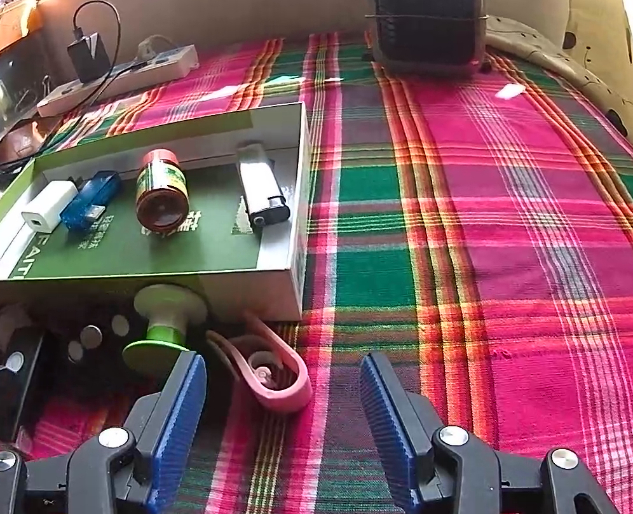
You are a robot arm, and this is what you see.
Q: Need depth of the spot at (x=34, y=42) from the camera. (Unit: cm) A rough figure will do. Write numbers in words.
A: fifty-one centimetres
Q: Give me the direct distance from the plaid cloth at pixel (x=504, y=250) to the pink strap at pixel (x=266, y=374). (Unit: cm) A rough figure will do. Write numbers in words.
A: thirteen centimetres
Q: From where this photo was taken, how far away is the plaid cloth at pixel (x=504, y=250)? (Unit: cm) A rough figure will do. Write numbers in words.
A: nineteen centimetres
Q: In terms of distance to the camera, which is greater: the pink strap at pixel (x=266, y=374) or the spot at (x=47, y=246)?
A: the spot at (x=47, y=246)
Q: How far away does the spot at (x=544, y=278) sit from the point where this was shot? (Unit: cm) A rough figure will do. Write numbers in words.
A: seventeen centimetres
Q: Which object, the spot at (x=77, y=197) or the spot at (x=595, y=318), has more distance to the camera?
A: the spot at (x=77, y=197)
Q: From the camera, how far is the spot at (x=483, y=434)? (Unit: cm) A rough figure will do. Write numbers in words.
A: thirteen centimetres
